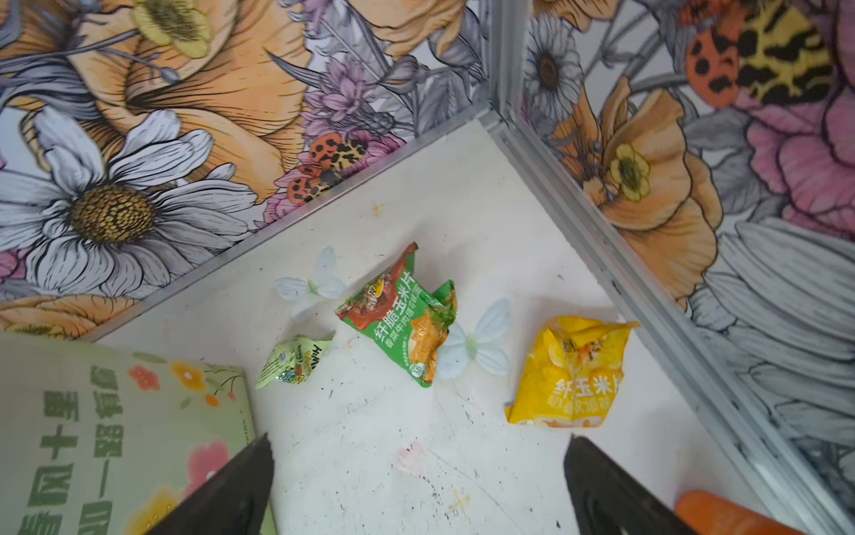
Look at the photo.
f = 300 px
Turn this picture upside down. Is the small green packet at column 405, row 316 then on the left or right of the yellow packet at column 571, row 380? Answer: right
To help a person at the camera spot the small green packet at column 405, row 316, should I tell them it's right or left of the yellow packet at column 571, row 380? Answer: left
